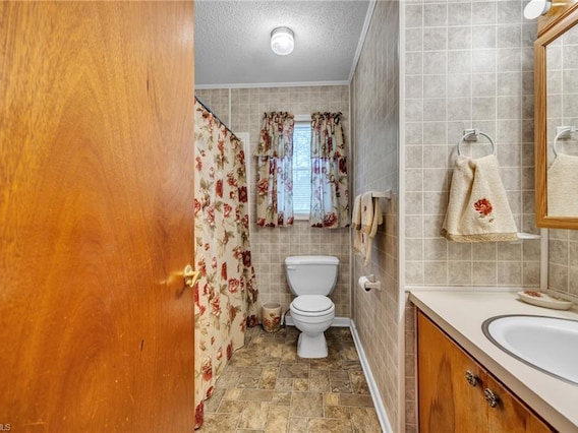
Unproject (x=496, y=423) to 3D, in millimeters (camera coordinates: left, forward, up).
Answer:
(-509, 620, -508)

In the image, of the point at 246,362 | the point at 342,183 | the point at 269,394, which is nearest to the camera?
the point at 269,394

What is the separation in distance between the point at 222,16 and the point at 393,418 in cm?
249

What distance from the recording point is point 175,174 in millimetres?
761

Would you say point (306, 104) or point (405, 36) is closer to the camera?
point (405, 36)

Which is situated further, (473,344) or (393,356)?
(393,356)

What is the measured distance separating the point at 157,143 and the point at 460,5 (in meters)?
1.38

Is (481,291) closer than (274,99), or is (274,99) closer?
(481,291)

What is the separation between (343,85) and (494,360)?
247cm

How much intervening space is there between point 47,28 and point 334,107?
238 cm

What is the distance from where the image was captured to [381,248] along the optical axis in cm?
144

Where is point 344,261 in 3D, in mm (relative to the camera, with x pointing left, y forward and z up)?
(-541, 2475, -438)

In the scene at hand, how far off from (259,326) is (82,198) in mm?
2257

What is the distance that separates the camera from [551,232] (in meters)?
1.06

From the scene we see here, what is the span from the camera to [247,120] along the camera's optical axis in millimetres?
2560

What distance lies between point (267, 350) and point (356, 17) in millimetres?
2485

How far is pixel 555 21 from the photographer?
959 mm

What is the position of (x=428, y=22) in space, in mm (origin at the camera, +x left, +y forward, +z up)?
(-616, 1115, 851)

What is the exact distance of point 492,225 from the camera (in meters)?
1.01

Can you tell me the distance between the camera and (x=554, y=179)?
99 centimetres

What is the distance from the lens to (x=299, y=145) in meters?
2.55

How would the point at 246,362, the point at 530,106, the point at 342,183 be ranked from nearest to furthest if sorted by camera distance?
the point at 530,106
the point at 246,362
the point at 342,183

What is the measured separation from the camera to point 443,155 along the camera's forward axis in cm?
112
